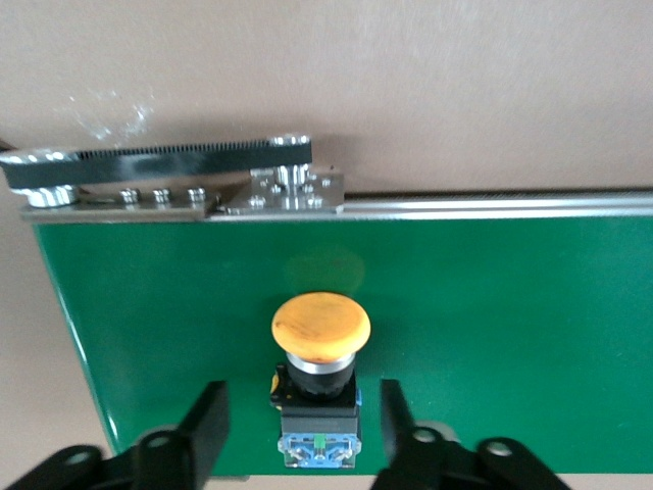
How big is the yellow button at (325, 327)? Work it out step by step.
Real size: about 3.9 cm
Edges: (272, 327), (369, 327)
Size in the image = 369 - 272 = 97 px
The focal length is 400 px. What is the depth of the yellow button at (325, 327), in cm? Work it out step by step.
Depth = focal length * real size / size in the image = 400 * 3.9 / 97 = 16.1 cm
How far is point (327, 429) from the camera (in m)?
0.17
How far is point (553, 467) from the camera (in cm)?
20.9
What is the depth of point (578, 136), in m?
0.21
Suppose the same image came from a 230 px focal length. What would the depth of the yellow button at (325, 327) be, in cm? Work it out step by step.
Depth = focal length * real size / size in the image = 230 * 3.9 / 97 = 9.2 cm
